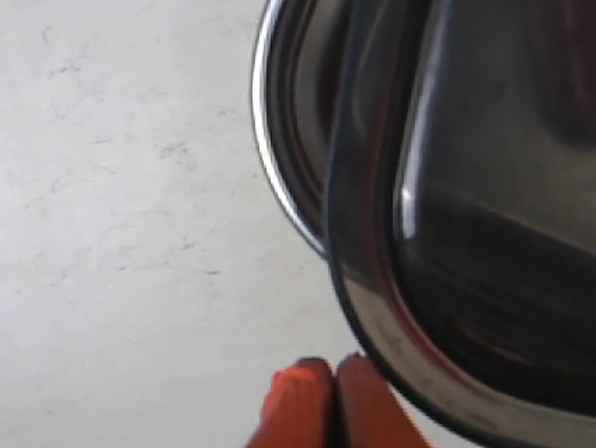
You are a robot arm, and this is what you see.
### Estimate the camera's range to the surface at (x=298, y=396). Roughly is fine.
0.10 meters.

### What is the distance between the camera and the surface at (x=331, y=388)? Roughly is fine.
0.10 meters.

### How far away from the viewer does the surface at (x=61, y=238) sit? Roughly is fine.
0.18 meters.

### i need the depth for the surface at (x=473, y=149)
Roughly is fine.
0.16 meters.

